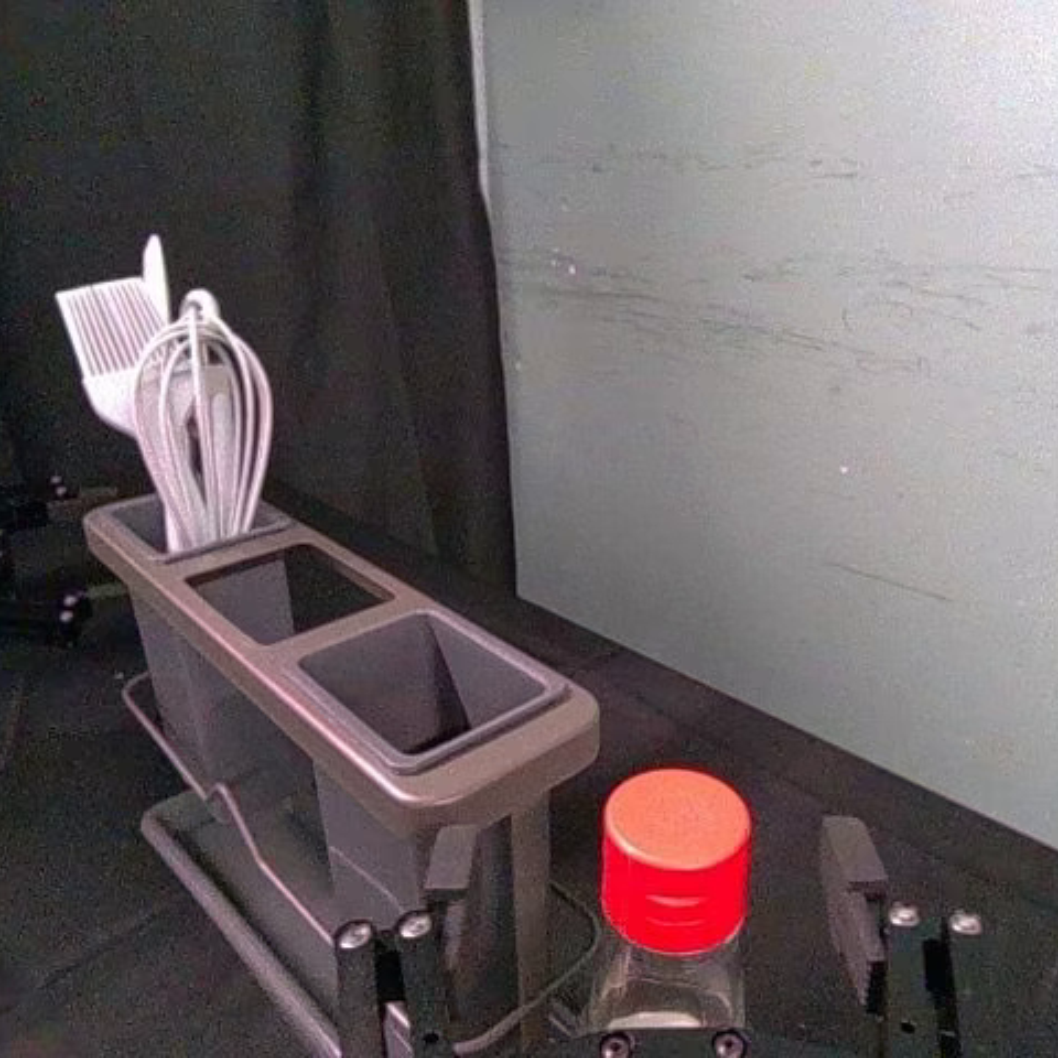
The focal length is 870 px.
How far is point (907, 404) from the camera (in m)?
0.72
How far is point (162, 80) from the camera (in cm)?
79.8
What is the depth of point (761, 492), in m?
0.86
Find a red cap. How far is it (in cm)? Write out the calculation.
Location: (677, 847)
Edge pixels: (676, 768), (676, 957)
Size in the image = 957 - 768 = 189 px
Actual size ≈ 3.7 cm
Distance = focal length × actual size / size in the image = 870 × 3.7 / 189 = 17.0 cm
